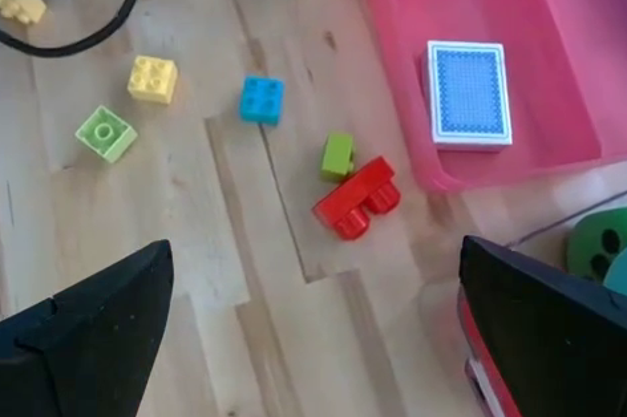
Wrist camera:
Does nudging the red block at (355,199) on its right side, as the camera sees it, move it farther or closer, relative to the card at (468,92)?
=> farther
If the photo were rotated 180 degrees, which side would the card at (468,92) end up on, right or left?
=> left
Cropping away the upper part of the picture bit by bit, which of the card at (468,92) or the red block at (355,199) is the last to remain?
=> the red block
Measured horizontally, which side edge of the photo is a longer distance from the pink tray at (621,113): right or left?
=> left
